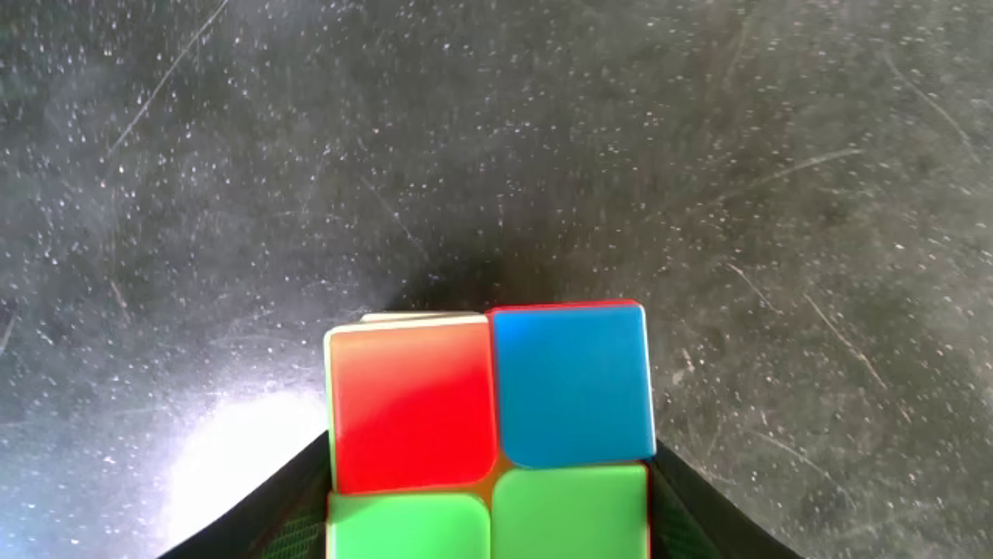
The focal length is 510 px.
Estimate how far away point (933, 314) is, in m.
0.145
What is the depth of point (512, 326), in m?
0.090
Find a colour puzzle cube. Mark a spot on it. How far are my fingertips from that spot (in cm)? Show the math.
Where the fingertips would meet: at (495, 440), depth ≈ 9.9 cm
Colour puzzle cube: at (494, 429), depth ≈ 8.9 cm
Forward = object depth - fingertip depth = 8.9 - 9.9 = -1.0 cm
Right of the fingertips ≈ 0.0 cm
Down from the fingertips ≈ -0.5 cm
Total distance = sqrt(forward^2 + right^2 + down^2) = sqrt((-1.0)^2 + 0.0^2 + (-0.5)^2) = 1.1 cm
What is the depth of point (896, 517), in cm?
14.1
